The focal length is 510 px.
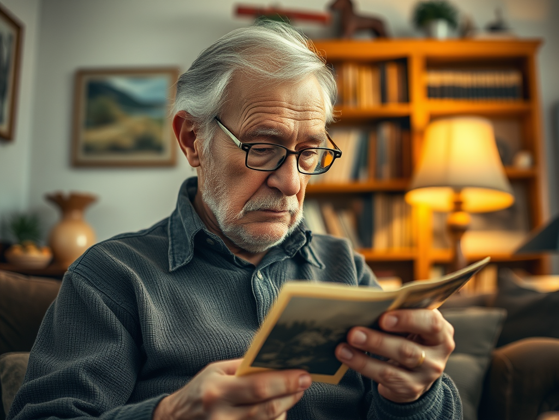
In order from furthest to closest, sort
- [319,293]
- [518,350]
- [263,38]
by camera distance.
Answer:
[518,350] → [263,38] → [319,293]

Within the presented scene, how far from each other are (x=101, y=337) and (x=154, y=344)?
0.29 feet

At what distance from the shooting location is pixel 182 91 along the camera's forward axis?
121 centimetres

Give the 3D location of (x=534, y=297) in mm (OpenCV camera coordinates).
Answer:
(800, 275, 1616)

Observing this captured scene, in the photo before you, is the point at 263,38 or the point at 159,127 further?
the point at 159,127

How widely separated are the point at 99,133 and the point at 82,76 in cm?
39

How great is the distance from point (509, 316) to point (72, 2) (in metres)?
3.11

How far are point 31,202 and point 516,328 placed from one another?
275 cm

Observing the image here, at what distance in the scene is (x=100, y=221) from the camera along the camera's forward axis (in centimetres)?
310

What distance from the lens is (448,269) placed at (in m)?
2.80

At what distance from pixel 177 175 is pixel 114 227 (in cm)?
49

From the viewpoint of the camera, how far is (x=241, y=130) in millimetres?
1081

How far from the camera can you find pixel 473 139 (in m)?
2.39

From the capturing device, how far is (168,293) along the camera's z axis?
3.20 feet

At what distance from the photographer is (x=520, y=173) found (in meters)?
2.76

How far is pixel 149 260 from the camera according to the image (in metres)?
1.02

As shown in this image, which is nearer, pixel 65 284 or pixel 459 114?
pixel 65 284

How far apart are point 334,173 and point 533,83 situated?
3.91 feet

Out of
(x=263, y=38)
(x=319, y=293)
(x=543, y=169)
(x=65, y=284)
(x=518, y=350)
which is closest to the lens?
(x=319, y=293)

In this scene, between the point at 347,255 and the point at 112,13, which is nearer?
the point at 347,255

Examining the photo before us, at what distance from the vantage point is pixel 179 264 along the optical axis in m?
1.01

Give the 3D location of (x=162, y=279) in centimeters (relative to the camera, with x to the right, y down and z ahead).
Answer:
(-22, 13, 99)

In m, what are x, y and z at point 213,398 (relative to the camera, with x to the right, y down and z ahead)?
(-0.08, 0.23, 0.63)
